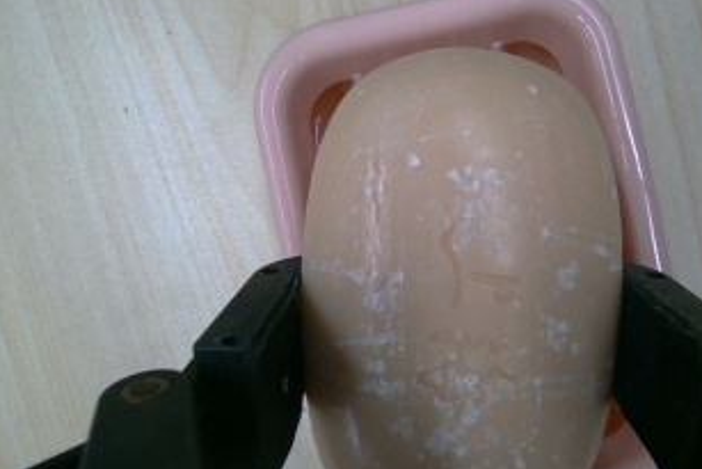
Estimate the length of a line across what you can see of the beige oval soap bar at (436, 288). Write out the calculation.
Physical size ≈ 4.8 cm
Endpoints: (305, 288), (618, 288)
Size in the image = 618 − 305 = 313 px
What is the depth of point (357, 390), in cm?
7.3
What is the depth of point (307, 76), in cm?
11.3
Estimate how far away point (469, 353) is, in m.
0.070
